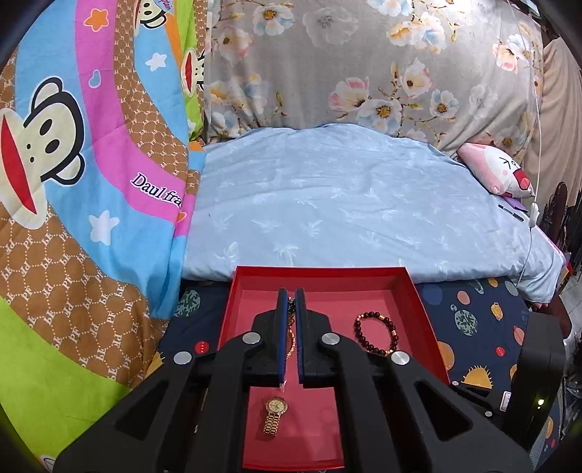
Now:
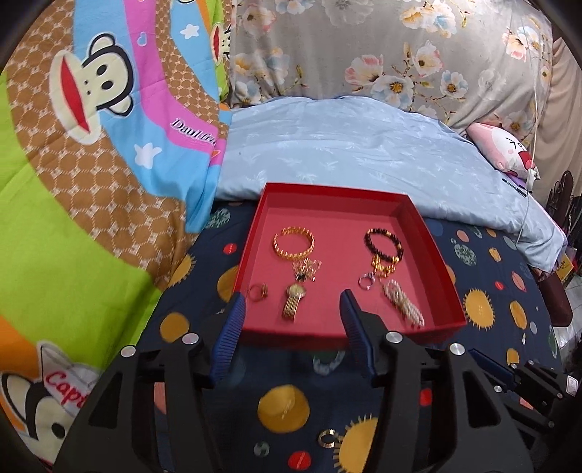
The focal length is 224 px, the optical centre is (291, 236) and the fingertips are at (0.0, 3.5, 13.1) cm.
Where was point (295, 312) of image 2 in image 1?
[276, 431]
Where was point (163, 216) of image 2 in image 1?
[126, 309]
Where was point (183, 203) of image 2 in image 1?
[144, 296]
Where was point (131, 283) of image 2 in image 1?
[104, 395]
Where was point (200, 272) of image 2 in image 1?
[172, 375]
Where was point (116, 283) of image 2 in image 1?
[89, 397]
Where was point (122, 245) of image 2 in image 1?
[86, 352]
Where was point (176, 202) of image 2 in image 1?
[138, 291]
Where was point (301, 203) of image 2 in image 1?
[279, 286]
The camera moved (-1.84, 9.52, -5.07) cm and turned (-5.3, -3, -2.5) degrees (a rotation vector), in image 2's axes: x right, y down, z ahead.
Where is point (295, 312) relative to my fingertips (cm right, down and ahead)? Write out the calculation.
In image 1: (276, 431)
Lens distortion: too large to triangulate
Estimated depth ≈ 22.9 cm
Right of the camera ≈ 0.4 cm
Down from the camera ≈ 8.1 cm
From the fingertips = (right, down, depth) − fingertips = (0.4, 8.1, 22.9) − (0.0, 3.5, 13.1) = (0.4, 4.6, 9.8) cm
Between the fingers? no
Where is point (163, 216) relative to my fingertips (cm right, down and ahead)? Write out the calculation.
In image 1: (126, 309)
Lens distortion: too large to triangulate
Estimated depth ≈ 29.2 cm
Right of the camera ≈ -18.9 cm
Down from the camera ≈ -3.0 cm
From the fingertips = (right, down, depth) − fingertips = (-18.9, -3.0, 29.2) − (0.0, 3.5, 13.1) = (-18.9, -6.5, 16.1) cm
Between the fingers? no
